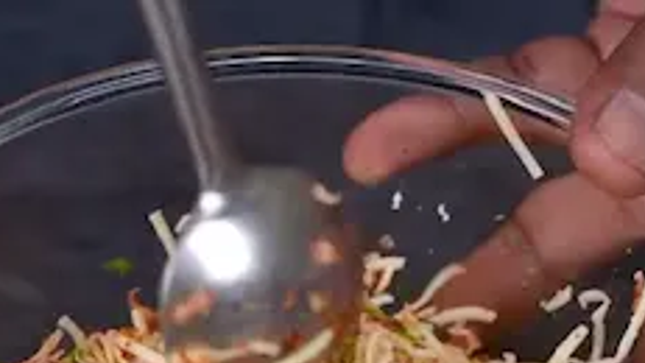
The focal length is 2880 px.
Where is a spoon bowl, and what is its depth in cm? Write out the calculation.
Location: (261, 272)
Endpoints: (171, 350), (336, 199)
Span in the image = sqrt((336 - 171)**2 + (350 - 199)**2) = 224 px
True span ~ 4.2 cm
Depth = focal length * true span / span in the image = 2880 * 4.2 / 224 = 54.0 cm
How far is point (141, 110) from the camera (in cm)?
60.7
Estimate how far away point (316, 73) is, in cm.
60.8
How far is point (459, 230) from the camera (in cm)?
62.2
